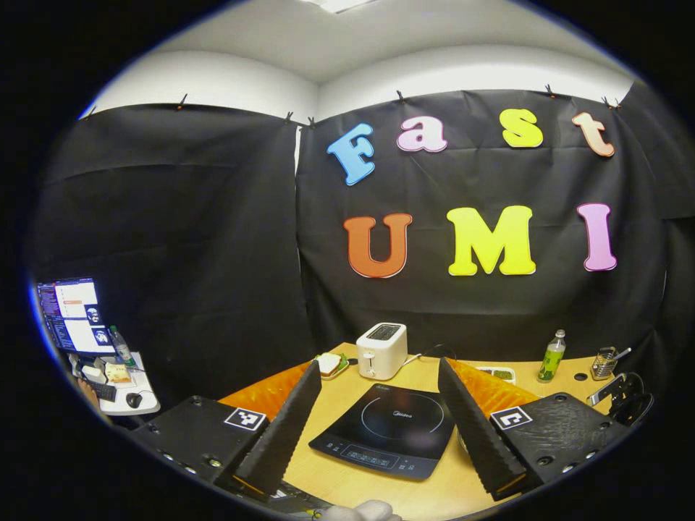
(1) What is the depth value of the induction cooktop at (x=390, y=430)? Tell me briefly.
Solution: Around 14.2 inches.
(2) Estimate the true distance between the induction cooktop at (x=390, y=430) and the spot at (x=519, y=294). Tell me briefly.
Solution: ~26.7 inches
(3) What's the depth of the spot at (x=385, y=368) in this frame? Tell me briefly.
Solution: Maybe 24.9 inches.
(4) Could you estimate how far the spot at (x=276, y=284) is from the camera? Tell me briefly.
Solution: Around 41.7 inches.
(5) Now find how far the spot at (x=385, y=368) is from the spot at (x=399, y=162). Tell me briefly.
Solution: Roughly 36.1 inches.
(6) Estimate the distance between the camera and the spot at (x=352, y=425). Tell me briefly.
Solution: That's 15.5 inches.
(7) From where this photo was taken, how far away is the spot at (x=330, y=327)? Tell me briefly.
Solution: 42.8 inches.
